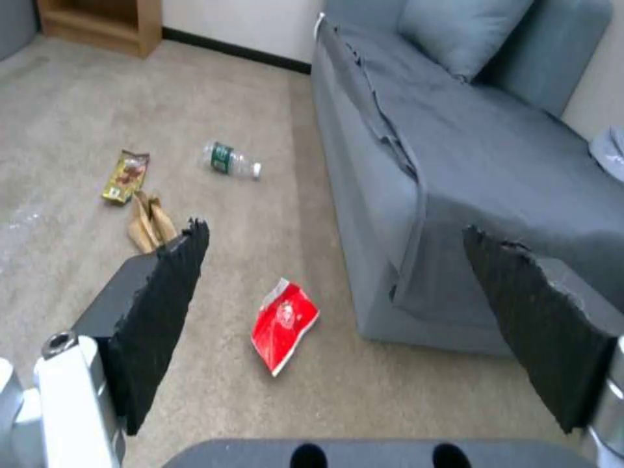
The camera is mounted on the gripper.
Input: What is the distance between the camera and the bottle? Use centimeters. Use a full sentence.
Output: Seen from the camera, the bottle lies at a depth of 94.0 cm.
Input: Not the length, the width: how wide is the red snack packet? Use centimeters. Use a full sentence.
Output: The width across the red snack packet works out to 9.5 cm.
Input: What's the overall length of the red snack packet? Use centimeters. Use a full sentence.
Output: Physically, the red snack packet is about 14.1 cm in length.
Input: please estimate depth for the red snack packet
Use centimeters. Use a full sentence.
Output: From the lens, the red snack packet is about 62.7 cm away.
